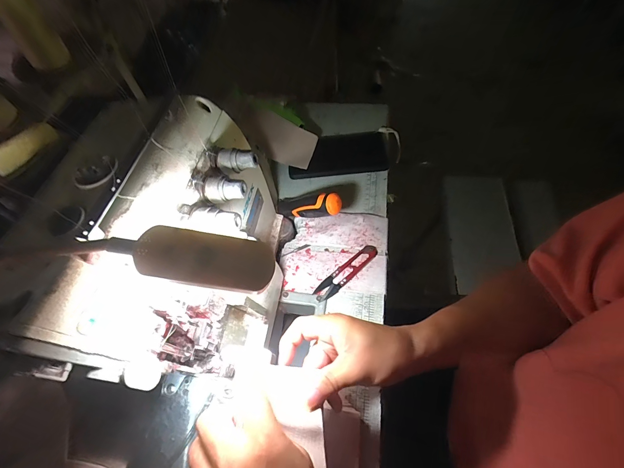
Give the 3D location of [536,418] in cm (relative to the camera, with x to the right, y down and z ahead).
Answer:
(20.5, 16.9, 27.6)

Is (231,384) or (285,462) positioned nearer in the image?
(285,462)

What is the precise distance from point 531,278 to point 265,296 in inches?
10.60

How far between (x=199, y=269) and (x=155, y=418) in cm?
15.7

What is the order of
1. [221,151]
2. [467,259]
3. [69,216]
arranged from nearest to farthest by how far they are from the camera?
[69,216] → [221,151] → [467,259]

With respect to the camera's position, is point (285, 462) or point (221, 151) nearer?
point (285, 462)

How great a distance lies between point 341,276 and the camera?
15.94 inches

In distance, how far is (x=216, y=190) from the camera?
24.7 cm

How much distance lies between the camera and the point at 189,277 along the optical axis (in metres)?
0.170

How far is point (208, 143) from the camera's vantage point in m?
0.265

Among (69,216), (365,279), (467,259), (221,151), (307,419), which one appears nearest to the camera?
(69,216)

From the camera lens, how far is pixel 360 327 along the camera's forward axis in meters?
0.258

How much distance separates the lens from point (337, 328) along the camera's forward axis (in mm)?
258

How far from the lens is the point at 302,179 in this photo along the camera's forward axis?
49.6 cm

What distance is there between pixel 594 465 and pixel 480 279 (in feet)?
1.460

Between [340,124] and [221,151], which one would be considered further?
[340,124]

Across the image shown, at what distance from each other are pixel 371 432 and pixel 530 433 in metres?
0.146

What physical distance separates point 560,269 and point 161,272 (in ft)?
1.072

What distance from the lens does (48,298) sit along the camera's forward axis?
6.07 inches

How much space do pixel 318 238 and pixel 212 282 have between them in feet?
0.863

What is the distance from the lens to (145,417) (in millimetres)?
240

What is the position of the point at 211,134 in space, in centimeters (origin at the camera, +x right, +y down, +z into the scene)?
(-9.0, -9.0, 27.2)

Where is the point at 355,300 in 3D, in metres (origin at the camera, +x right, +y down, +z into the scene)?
(0.056, 0.085, 0.390)
